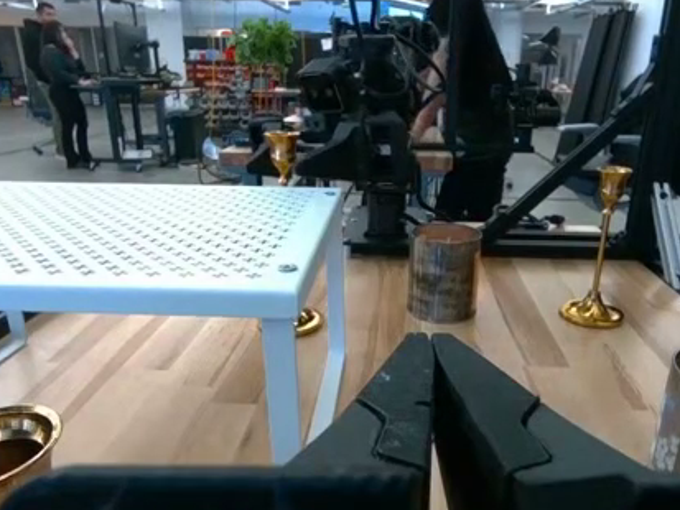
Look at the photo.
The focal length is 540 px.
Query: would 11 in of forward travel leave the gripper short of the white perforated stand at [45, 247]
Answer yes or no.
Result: no
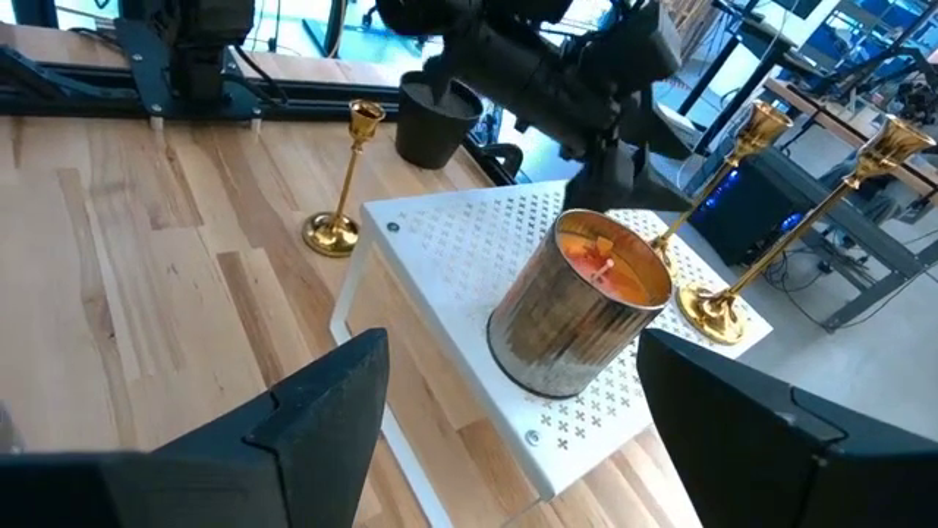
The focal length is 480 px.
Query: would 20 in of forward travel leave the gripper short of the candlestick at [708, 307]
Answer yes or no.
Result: no
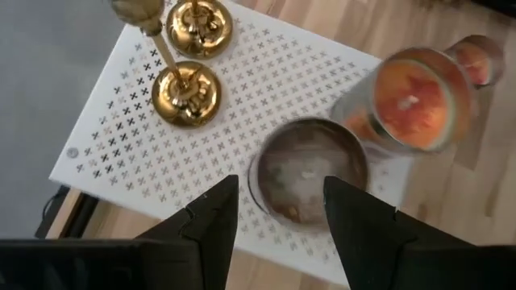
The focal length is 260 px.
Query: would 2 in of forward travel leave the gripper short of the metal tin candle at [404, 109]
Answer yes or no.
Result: yes
